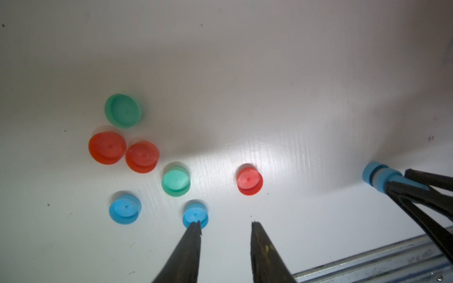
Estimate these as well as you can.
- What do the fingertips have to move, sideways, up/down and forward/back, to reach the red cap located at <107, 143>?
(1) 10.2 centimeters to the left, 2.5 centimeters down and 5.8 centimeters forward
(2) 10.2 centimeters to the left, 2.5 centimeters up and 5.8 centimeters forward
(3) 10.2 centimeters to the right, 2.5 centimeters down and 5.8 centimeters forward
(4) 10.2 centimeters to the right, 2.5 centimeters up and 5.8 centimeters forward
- 2
